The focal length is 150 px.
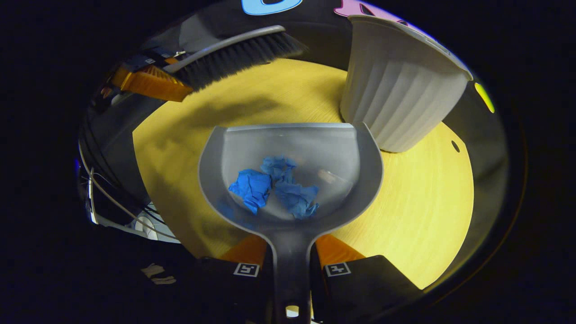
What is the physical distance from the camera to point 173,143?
220 millimetres

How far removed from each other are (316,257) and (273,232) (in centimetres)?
4.5

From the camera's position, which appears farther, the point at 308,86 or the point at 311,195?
the point at 308,86

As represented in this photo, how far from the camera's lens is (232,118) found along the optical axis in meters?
0.240

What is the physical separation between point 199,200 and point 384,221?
25.2 centimetres

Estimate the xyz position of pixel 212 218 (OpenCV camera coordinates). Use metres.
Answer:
(-0.098, 0.077, 0.154)

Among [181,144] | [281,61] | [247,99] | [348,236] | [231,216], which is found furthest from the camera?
[281,61]

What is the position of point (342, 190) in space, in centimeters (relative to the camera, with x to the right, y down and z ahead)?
(6.1, 3.2, 15.2)

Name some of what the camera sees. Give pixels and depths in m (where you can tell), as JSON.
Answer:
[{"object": "white ribbed garbage bin", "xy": [400, 94]}, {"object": "dustpan", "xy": [360, 148], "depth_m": 0.164}, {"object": "yellow desktop", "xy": [423, 202]}]

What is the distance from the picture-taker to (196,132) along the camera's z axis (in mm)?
230

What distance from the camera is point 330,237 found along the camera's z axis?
10.6 cm

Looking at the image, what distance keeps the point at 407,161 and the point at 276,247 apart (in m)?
0.244

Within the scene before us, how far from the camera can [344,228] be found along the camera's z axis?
0.480 ft

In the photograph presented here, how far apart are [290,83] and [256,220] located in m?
0.331

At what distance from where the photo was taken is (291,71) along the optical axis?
0.334 metres

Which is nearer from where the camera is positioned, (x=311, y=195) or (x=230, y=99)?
(x=311, y=195)

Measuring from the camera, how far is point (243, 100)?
0.878 feet

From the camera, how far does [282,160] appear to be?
0.169 m
